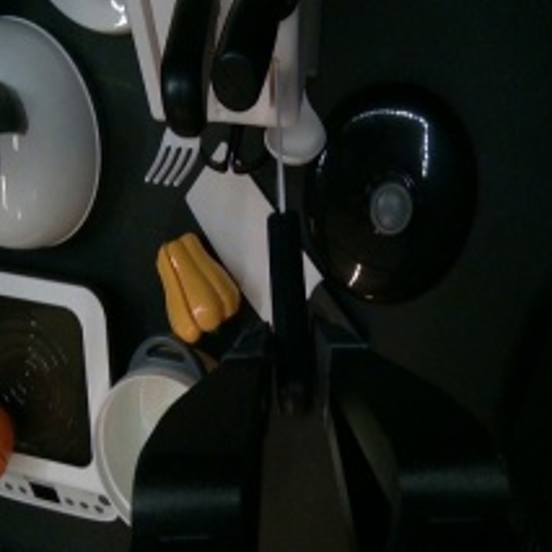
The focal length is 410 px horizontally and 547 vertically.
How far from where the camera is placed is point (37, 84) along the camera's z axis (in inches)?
9.94

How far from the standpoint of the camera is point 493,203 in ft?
0.878

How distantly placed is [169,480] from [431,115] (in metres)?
0.236

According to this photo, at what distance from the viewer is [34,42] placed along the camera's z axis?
0.263m

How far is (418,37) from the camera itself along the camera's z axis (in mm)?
254

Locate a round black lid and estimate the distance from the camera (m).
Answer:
(384,195), 0.254 m

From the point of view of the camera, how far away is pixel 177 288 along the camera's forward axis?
27.6cm

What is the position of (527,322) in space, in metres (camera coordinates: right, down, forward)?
(0.179, 0.025, 0.290)

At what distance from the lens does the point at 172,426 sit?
0.083 metres

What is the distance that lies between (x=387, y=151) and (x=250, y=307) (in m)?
0.130

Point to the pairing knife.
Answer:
[288, 283]

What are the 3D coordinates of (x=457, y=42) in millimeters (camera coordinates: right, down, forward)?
(110, -106, 251)

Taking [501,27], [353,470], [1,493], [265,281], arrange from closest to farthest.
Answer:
1. [353,470]
2. [501,27]
3. [265,281]
4. [1,493]

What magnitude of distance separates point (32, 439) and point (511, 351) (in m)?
0.388

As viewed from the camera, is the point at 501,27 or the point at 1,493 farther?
the point at 1,493

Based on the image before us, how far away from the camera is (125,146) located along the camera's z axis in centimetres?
30.1

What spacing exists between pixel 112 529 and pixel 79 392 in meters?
0.146

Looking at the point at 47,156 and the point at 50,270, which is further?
the point at 50,270

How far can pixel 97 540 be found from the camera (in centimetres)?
40.5
